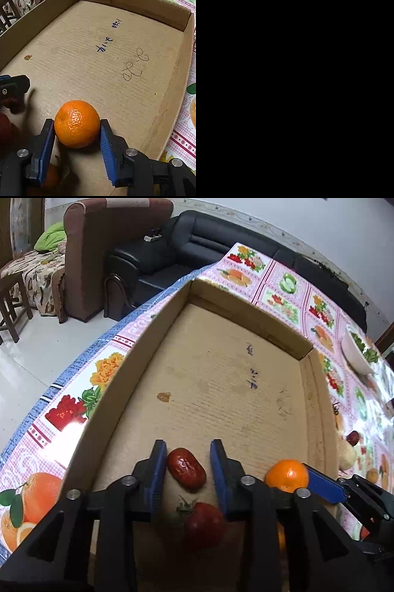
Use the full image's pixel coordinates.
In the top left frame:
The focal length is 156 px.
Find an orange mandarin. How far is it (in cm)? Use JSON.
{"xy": [76, 124], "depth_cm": 10.2}
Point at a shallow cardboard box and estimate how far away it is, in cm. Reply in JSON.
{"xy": [183, 65], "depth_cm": 12.6}
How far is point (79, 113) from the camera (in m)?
0.11
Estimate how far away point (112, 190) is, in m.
0.10
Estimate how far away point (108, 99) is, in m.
0.15
